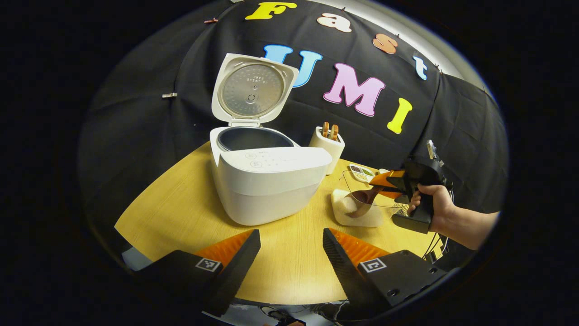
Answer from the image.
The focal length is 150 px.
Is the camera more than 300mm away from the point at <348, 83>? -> Yes.
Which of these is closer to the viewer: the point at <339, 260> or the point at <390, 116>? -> The point at <339, 260>.
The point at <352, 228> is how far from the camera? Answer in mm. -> 366mm.
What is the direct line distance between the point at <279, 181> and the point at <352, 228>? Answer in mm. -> 303mm.
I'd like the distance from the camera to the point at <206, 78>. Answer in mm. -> 573mm.
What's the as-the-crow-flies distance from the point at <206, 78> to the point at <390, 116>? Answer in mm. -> 1167mm.
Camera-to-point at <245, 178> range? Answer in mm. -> 202mm.
